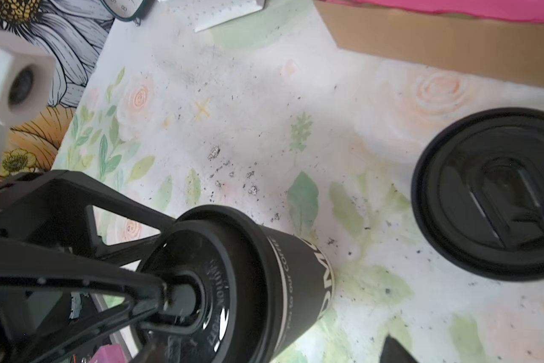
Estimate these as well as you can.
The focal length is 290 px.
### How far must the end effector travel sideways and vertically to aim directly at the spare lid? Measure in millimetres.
right 124 millimetres, up 19 millimetres

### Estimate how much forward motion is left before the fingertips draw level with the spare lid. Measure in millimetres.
69 millimetres

